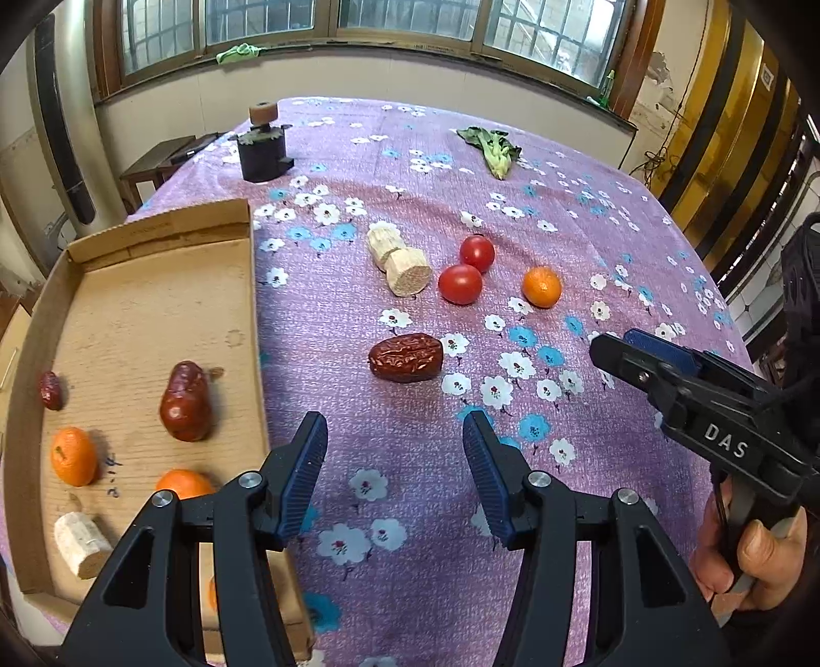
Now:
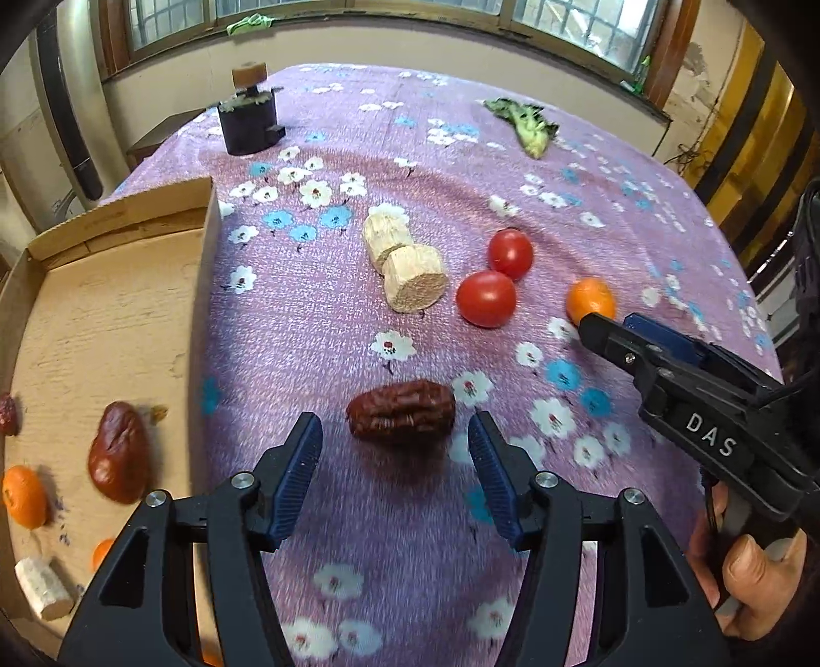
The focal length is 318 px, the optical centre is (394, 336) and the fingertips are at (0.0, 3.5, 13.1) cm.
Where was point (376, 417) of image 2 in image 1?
[390, 355]
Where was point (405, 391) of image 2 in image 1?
[409, 338]
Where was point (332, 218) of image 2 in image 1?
[341, 232]
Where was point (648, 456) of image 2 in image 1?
[601, 395]
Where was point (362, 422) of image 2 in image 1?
[380, 359]
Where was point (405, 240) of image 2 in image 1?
[400, 245]
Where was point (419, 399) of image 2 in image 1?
[418, 343]
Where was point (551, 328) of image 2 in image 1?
[511, 304]
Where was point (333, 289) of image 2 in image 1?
[348, 282]
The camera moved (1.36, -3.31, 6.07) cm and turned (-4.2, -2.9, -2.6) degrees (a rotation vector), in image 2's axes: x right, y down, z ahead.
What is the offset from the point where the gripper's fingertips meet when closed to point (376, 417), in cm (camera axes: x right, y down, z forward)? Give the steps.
Match in image 1: (390, 355)
Lens distortion: small
Without the rotation = (390, 355) rotated by (4.2, 2.9, 2.6) degrees = (406, 332)
Parallax in y = 332 - 417 = -85 px
Pixels from centre = 332 - 336 = -4 px
Depth = (focal length × move down - pixels from centre × move ahead) / parallax = (318 × (-3.31) - (-4) × 6.07) / (-85) = (-1052.58 - (-24.28)) / (-85) = -1028.3 / (-85) = 12.1 cm
Right of the camera = (x - centre x) × depth / focal length = (376 - 394) × 12.1 / 318 = -0.7 cm
Down from the camera = (y - centre y) × depth / focal length = (417 - 336) × 12.1 / 318 = 3.1 cm
Offset = (right, down, depth) - fingertips = (-0.7, 3.1, 12.1) - (0.0, 3.5, 13.1) = (-0.7, -0.4, -1.0) cm
If I closed now, would that point be between the fingertips? yes
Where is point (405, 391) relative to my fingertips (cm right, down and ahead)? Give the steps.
Match in image 1: (409, 338)
Lens distortion: small
Without the rotation = (409, 338) rotated by (4.2, 2.9, 2.6) degrees = (426, 316)
Parallax in y = 316 - 391 = -75 px
Pixels from centre = 316 - 336 = -20 px
Depth = (focal length × move down - pixels from centre × move ahead) / parallax = (318 × (-3.31) - (-20) × 6.07) / (-75) = (-1052.58 - (-121.4)) / (-75) = -931.18 / (-75) = 12.4 cm
Right of the camera = (x - centre x) × depth / focal length = (405 - 394) × 12.4 / 318 = 0.4 cm
Down from the camera = (y - centre y) × depth / focal length = (391 - 336) × 12.4 / 318 = 2.1 cm
Offset = (right, down, depth) - fingertips = (0.4, 2.1, 12.4) - (0.0, 3.5, 13.1) = (0.4, -1.4, -0.7) cm
If I closed now, would that point be between the fingertips? maybe
